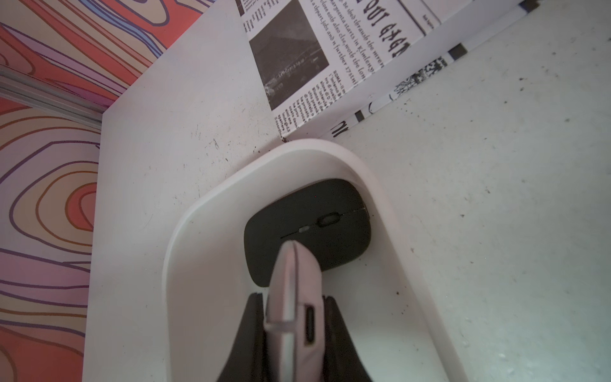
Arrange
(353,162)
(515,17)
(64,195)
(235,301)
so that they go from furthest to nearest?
1. (64,195)
2. (235,301)
3. (515,17)
4. (353,162)

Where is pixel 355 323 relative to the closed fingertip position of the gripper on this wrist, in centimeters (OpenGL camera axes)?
(3.3, -3.6, -5.0)

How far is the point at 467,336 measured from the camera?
121mm

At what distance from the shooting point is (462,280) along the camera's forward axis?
0.126 m

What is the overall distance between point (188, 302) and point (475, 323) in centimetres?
18.5

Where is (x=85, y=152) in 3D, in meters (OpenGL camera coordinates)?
(-0.441, 0.066, -0.426)

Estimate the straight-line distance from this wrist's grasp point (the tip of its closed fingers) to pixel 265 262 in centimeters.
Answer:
8.1

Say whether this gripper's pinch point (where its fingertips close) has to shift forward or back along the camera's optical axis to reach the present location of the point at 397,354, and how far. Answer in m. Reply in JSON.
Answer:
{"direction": "forward", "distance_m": 0.036}

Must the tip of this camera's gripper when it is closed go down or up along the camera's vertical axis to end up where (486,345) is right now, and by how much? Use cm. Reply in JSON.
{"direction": "down", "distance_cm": 3.1}

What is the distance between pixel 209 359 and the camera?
0.148 m

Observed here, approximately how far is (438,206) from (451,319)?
2.45 inches

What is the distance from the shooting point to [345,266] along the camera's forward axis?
0.156 metres

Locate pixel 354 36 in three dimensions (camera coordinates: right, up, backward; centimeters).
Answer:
(3.2, 9.4, -14.3)

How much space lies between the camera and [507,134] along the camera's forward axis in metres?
0.128

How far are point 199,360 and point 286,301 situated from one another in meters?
0.125

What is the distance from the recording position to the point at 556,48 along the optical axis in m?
0.124

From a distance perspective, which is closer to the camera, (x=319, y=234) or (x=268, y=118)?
(x=319, y=234)

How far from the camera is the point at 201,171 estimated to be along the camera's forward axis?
25.8 cm

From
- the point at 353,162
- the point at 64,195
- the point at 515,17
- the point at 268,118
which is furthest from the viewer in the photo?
the point at 64,195

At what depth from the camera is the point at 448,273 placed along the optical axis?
13.0 centimetres

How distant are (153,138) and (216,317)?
281mm

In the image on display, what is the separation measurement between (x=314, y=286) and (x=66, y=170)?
1.820ft

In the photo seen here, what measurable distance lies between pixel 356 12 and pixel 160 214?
0.303 m

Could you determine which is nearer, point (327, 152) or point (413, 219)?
point (327, 152)

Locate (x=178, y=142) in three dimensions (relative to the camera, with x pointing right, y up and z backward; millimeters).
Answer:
(-175, 58, -291)

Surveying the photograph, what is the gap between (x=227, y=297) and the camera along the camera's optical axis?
7.12 inches
